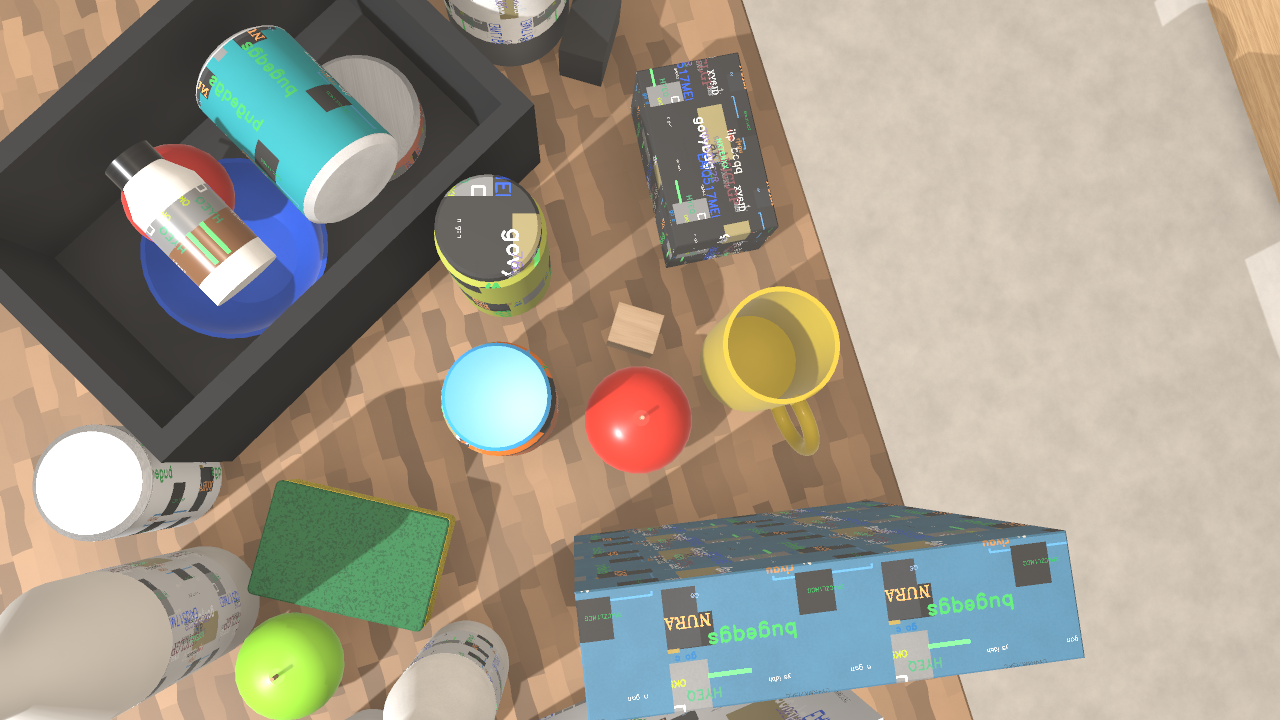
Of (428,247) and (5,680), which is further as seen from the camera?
(428,247)

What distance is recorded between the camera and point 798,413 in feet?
2.042

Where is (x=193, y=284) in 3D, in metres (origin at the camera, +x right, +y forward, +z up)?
(-0.305, 0.687, 0.052)

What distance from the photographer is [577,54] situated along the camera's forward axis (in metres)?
0.686

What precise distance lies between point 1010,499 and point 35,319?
4.819 ft

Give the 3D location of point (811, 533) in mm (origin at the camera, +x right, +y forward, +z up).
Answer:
(91, 536, -93)

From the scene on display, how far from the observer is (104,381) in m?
0.574

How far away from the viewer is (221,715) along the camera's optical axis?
674 millimetres

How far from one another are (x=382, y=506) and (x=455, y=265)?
0.185m

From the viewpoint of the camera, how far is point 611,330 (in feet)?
2.244

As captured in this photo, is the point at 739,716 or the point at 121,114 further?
the point at 121,114

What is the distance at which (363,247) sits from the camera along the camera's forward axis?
1.937 feet

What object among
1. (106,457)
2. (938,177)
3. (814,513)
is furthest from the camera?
(938,177)

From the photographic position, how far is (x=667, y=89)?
66.0 centimetres

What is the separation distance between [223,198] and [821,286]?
1.343 feet

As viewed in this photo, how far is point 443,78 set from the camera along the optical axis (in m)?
0.681

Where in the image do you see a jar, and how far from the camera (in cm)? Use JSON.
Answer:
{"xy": [494, 244], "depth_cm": 56.7}

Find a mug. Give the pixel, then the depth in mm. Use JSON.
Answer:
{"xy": [773, 359], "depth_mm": 718}

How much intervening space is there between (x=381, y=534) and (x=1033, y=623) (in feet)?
1.330
